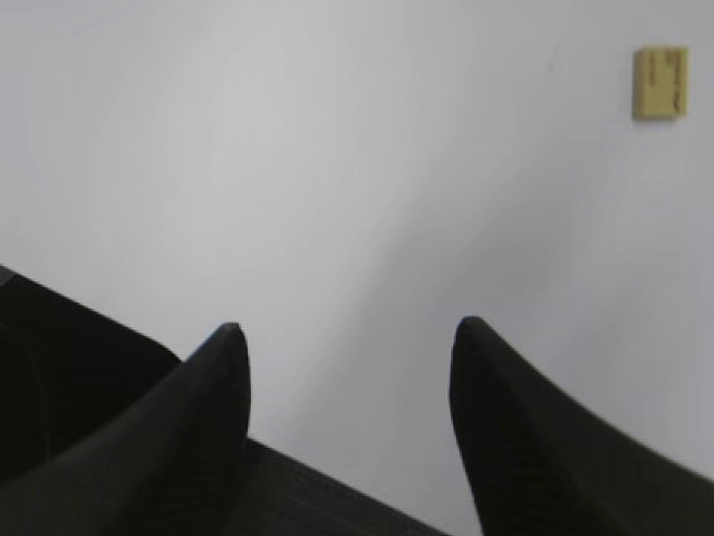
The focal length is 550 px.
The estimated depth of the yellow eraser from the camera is 25.4 centimetres.
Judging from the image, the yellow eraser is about 3.2 centimetres long.
